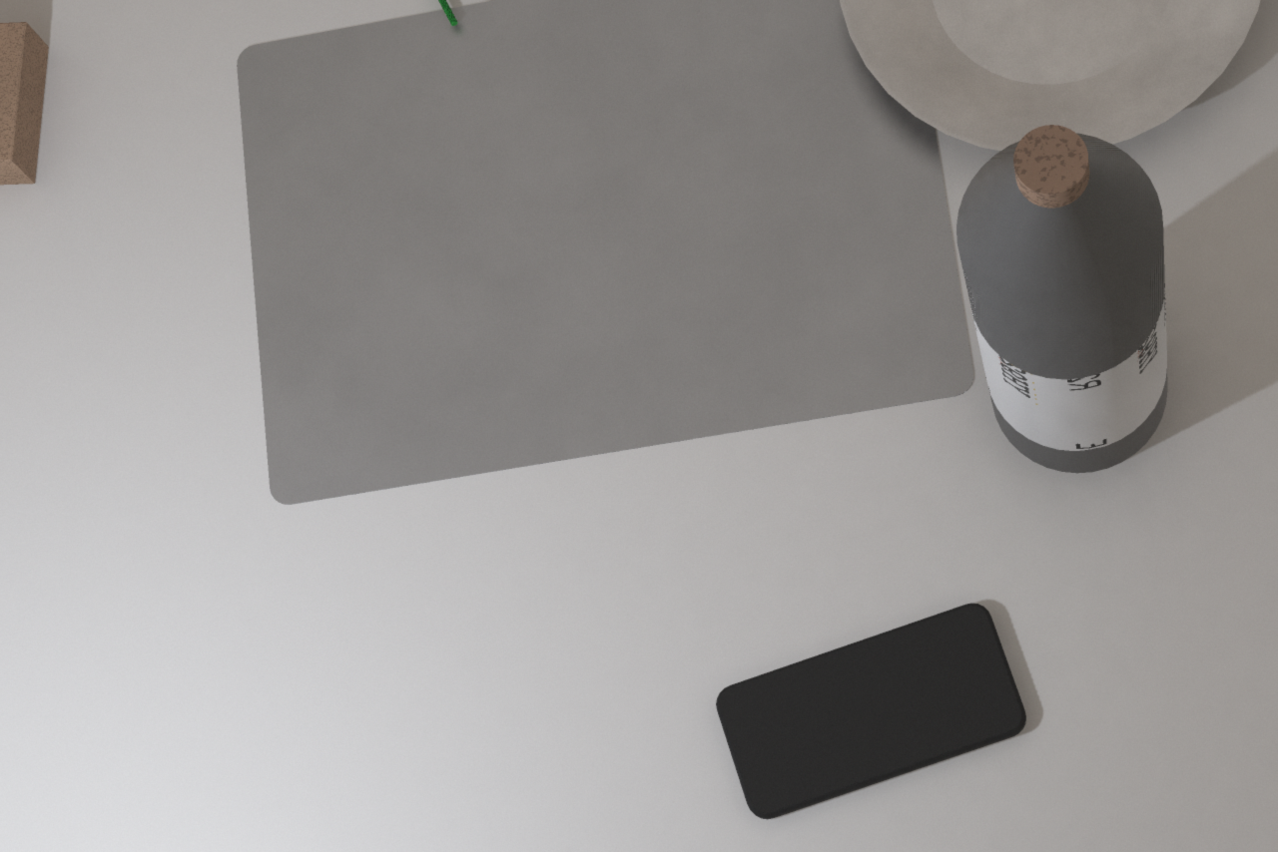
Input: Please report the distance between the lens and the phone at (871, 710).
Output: Roughly 1.45 m.
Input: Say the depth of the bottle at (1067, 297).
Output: Roughly 1.24 m.
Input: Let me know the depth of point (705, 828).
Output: Roughly 1.45 m.
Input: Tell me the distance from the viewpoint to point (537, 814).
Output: Roughly 1.47 m.
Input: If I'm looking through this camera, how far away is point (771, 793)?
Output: Roughly 1.44 m.
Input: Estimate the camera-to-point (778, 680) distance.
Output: Roughly 1.46 m.
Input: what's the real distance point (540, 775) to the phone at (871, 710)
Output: Roughly 0.17 m.
